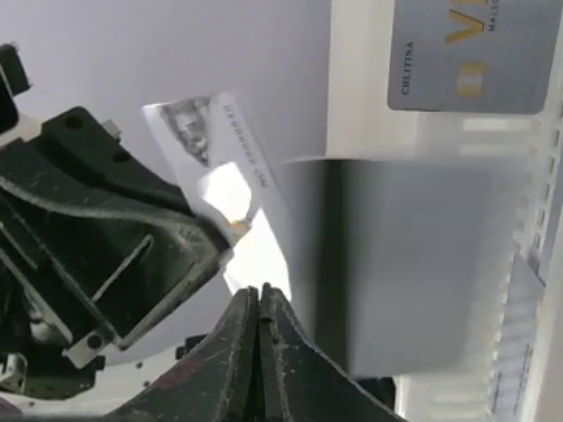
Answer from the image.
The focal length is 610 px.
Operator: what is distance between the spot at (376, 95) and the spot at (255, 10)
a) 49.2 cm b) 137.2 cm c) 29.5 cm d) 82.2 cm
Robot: c) 29.5 cm
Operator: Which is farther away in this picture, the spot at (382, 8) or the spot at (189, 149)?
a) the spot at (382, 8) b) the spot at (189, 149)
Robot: a) the spot at (382, 8)
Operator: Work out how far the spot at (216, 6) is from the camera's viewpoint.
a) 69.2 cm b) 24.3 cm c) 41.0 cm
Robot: a) 69.2 cm
